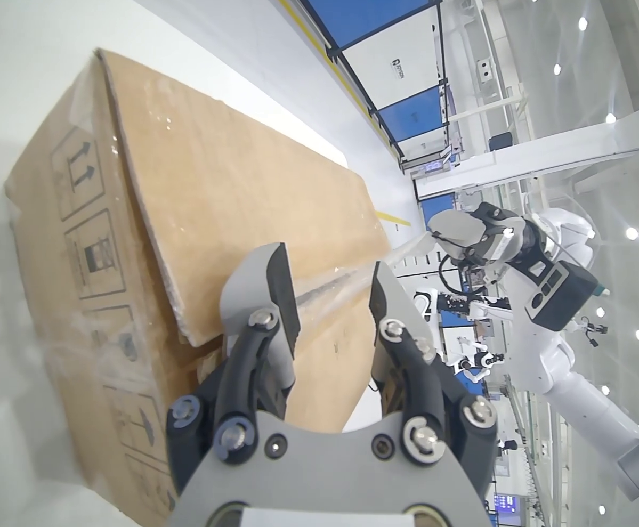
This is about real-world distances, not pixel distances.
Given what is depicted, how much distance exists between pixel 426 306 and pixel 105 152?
240.3cm

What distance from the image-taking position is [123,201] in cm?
9.4

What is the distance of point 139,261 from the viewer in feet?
0.311

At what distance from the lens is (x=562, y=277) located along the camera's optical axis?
0.229 m

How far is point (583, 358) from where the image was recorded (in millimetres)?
5063

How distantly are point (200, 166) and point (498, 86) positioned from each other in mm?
7827

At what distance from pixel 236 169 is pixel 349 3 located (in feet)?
9.569

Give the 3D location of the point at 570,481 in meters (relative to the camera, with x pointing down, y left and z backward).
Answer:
(5.089, -5.800, -4.866)

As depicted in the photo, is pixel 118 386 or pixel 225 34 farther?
pixel 225 34

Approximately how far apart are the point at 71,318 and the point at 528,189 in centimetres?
817.5

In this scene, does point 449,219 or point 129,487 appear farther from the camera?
point 449,219

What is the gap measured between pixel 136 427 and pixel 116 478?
0.067m

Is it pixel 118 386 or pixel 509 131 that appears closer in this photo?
pixel 118 386

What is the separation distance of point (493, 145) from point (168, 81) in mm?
7599

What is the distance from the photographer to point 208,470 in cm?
5.5

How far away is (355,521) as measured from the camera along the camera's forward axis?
47 millimetres

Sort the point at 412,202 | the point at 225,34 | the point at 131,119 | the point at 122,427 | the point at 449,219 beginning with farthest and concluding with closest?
the point at 412,202, the point at 225,34, the point at 449,219, the point at 122,427, the point at 131,119

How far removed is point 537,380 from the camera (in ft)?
1.338

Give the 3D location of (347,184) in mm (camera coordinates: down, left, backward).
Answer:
(-87, -31, -280)

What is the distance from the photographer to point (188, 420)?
2.60 inches

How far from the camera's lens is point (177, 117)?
0.366 feet

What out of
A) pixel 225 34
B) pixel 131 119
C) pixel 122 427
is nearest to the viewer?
pixel 131 119

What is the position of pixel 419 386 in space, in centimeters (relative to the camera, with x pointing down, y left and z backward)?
(3.3, -2.7, -6.6)
